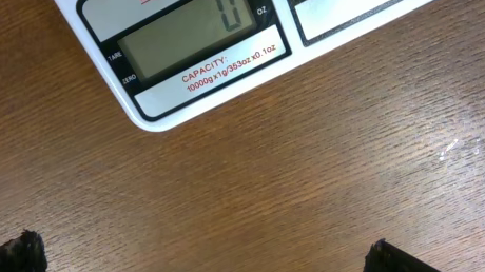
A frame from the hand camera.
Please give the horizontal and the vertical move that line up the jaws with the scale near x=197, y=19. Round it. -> Jog 0 cm to the left and 5 cm up.
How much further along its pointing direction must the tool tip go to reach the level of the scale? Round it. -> It's 7 cm.
